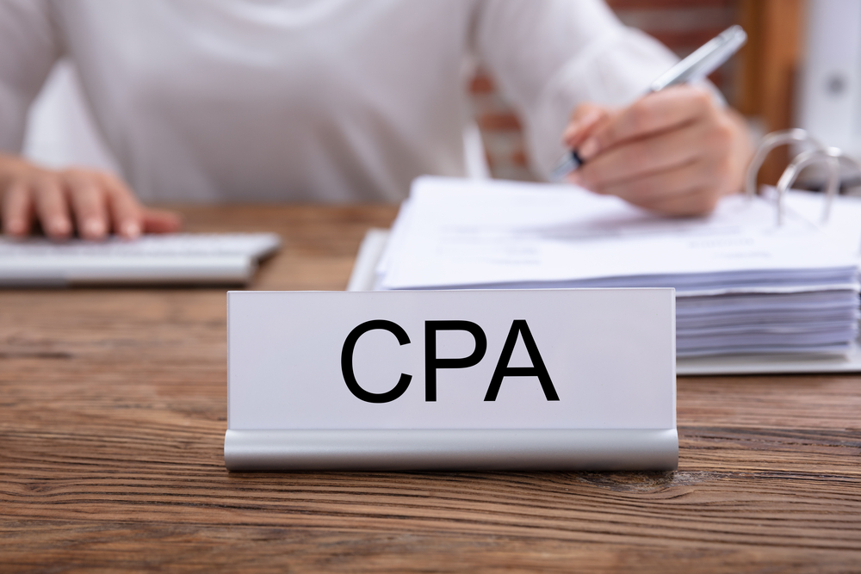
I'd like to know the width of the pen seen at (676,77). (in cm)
0.9 cm.
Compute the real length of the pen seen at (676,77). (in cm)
13.0 cm.
